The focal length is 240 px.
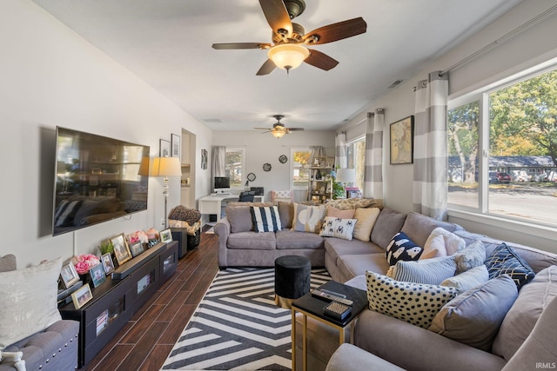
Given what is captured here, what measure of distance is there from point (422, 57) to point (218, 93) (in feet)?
8.90

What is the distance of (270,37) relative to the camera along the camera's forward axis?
2221mm

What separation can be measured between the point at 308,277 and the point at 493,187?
1853 mm

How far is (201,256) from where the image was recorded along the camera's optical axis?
382cm

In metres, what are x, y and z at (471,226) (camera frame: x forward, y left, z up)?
(2.25, -1.81, -0.38)

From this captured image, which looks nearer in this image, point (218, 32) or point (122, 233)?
point (218, 32)

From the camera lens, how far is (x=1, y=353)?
1077 mm

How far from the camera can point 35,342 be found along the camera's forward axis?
1.23 m

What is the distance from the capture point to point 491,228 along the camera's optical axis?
2.04m

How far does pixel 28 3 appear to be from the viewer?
5.67 ft

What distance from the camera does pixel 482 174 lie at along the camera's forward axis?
7.13 feet

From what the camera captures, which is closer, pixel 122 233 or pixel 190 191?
pixel 122 233

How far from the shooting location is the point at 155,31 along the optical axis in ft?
6.91

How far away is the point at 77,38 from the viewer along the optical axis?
217cm

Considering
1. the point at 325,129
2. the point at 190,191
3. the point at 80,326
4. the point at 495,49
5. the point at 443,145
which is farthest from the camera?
the point at 325,129

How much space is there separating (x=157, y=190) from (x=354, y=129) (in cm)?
412

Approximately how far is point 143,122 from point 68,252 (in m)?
1.87

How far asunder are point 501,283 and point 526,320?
223mm

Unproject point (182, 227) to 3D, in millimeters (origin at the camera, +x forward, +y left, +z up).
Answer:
(4008, 1606, -698)

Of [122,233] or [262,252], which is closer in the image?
[122,233]

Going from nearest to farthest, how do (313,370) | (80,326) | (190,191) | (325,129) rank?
(313,370)
(80,326)
(190,191)
(325,129)

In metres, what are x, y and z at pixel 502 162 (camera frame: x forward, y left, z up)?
(2.03, -1.89, 0.20)

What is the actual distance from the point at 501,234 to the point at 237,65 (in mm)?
3000
